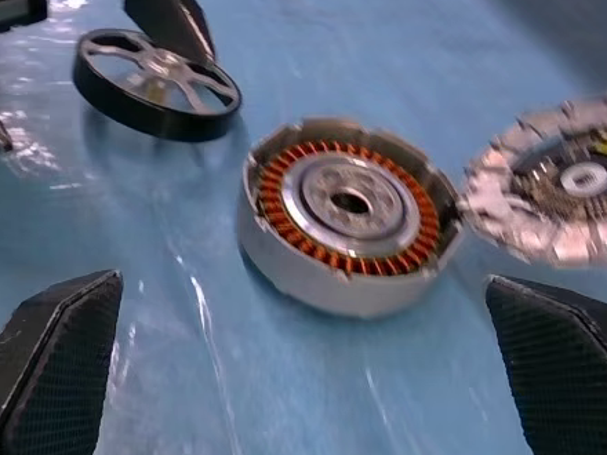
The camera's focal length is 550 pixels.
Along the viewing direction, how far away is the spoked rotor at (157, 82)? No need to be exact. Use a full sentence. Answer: Along the camera's viewing axis, the spoked rotor at (157, 82) is 10 inches out.
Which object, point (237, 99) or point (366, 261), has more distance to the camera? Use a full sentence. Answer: Of point (237, 99) and point (366, 261), the one farther from the camera is point (237, 99).
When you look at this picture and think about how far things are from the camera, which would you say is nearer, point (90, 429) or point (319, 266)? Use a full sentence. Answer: For point (90, 429) versus point (319, 266), closer to the camera is point (90, 429).
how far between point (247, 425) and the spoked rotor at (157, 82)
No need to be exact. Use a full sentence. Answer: The distance of point (247, 425) from the spoked rotor at (157, 82) is about 6 inches.
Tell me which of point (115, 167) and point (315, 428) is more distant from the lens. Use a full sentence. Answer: When point (115, 167) and point (315, 428) are compared by camera distance, the farther is point (115, 167).
